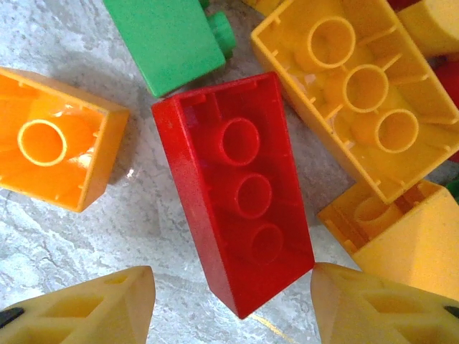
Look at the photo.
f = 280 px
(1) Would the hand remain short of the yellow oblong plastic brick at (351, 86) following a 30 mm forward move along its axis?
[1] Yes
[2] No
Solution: 2
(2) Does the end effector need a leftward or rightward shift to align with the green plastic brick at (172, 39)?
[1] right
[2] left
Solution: 2
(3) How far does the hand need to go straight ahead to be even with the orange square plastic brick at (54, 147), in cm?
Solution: 1.2 cm
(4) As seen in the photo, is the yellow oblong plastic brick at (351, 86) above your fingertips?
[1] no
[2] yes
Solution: 2
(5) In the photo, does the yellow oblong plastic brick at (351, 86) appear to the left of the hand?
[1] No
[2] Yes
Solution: 1
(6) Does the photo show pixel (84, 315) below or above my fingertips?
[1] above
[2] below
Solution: 2
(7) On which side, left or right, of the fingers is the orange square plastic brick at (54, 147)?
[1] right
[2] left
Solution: 2
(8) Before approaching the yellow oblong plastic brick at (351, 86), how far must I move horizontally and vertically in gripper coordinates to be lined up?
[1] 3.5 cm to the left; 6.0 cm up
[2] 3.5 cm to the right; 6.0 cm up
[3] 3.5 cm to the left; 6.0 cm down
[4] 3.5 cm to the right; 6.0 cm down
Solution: 2
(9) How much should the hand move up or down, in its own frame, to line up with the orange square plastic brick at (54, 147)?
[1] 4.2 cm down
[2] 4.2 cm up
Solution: 2
